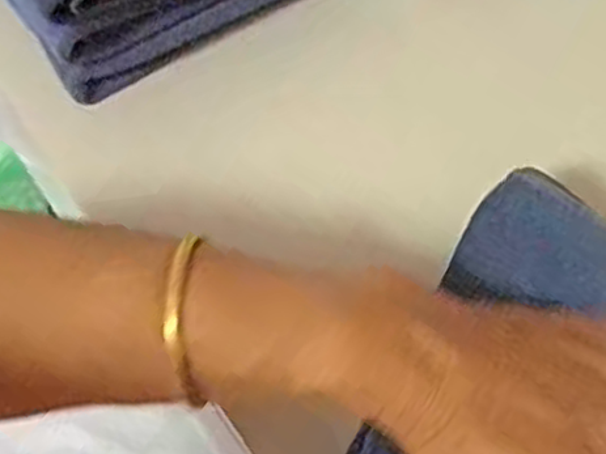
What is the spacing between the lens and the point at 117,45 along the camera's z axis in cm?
40.8

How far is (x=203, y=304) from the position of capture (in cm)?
28.1

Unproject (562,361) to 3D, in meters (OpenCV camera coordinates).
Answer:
(0.086, 0.044, 0.290)

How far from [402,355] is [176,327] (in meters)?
0.073

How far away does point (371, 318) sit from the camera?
282 mm

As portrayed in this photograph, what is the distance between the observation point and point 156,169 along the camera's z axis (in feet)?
1.610

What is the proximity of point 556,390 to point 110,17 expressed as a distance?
0.253 m

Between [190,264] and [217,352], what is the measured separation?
0.031m

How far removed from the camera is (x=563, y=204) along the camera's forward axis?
0.344 m

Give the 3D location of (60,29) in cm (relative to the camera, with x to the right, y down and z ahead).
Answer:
(-10.9, -8.9, 38.9)

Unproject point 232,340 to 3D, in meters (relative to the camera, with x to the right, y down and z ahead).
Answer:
(-0.022, 0.036, 0.279)

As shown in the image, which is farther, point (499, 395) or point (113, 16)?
point (113, 16)

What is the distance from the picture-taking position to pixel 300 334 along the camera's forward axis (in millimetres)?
280

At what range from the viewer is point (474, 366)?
0.917 feet

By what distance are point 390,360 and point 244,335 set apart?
0.047m

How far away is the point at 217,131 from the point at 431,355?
0.244 metres

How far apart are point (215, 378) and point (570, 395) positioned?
4.48 inches

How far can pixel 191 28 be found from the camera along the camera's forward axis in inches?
16.87

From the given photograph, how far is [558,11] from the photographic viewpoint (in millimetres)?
463

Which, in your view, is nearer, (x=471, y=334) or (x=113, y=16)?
(x=471, y=334)
